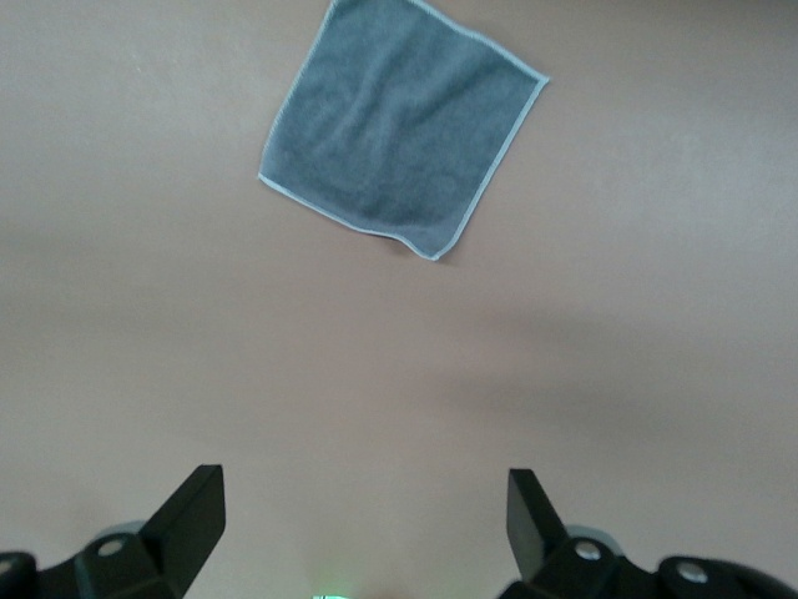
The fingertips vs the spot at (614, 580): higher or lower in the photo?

higher

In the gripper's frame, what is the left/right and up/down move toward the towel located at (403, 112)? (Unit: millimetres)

right: 16 millimetres, up: 216 millimetres

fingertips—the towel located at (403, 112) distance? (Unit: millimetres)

428 millimetres

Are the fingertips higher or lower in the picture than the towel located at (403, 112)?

lower

